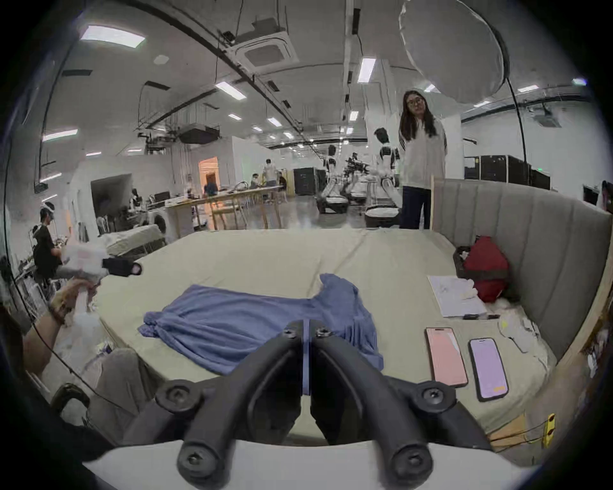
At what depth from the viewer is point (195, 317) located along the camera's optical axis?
17.04 inches

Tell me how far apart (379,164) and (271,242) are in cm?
201.3

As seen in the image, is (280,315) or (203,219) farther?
(203,219)

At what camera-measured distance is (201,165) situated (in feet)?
21.35

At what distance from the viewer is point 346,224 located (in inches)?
122.57

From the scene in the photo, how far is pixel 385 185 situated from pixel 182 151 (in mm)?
8130

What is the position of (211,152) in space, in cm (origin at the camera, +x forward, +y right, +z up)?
(627.6, -400.2, 388.2)

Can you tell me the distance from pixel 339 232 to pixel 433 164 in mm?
971

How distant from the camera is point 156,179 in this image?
17.437 ft

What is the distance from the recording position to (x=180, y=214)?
8.181ft

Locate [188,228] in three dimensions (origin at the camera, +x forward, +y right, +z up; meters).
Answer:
(2.756, -2.086, 0.293)

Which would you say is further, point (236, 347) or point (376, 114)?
point (376, 114)

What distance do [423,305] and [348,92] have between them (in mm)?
7878

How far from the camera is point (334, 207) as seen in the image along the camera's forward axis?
12.727 ft

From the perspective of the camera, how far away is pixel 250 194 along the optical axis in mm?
2066

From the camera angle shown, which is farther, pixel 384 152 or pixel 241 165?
pixel 241 165

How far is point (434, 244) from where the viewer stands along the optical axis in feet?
2.54

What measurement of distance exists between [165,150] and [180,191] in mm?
2041

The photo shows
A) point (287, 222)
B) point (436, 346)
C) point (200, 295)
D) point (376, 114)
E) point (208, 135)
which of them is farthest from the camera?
point (208, 135)

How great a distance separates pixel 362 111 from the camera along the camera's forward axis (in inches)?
222.80

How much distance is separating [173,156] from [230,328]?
8.68 m

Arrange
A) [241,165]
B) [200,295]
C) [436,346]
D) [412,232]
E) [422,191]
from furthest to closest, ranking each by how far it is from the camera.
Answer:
[241,165], [422,191], [412,232], [200,295], [436,346]

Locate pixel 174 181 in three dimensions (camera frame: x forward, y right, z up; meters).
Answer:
(6.192, -5.742, 2.760)
